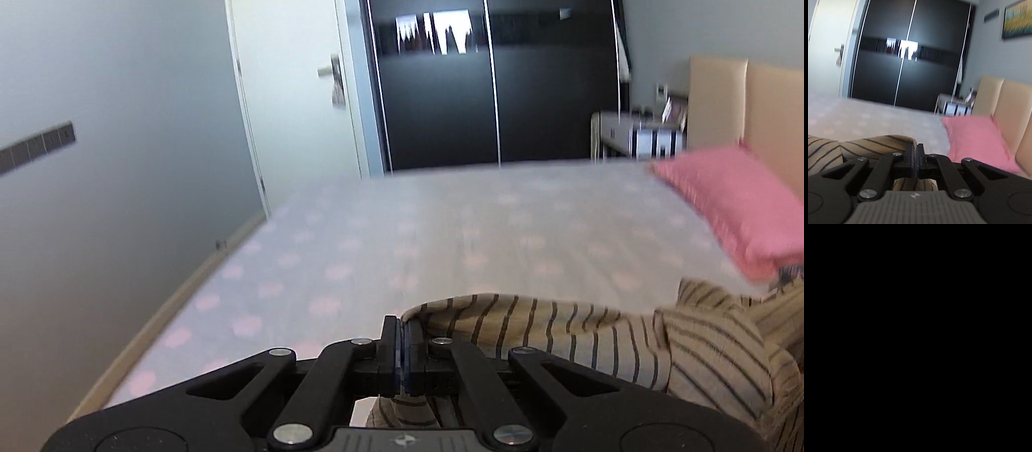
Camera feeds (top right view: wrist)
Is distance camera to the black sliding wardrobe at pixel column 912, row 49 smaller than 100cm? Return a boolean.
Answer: false
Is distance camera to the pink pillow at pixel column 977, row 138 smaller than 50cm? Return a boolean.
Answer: false
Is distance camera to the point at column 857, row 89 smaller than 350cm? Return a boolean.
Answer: true
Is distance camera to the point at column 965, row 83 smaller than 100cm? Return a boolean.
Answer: false
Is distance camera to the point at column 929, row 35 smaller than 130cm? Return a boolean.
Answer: false
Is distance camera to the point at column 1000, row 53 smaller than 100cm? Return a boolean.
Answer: false
